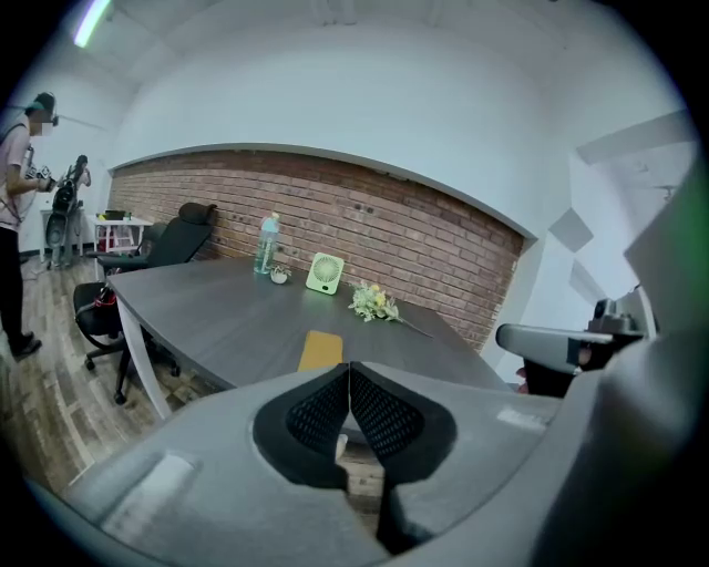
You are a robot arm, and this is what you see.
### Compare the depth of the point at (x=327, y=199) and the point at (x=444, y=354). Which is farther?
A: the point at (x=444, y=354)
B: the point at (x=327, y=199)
B

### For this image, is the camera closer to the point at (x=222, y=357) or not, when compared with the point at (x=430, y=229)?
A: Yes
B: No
A

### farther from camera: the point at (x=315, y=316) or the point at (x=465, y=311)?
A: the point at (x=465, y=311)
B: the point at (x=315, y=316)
A

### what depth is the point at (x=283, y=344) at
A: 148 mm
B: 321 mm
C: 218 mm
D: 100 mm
B

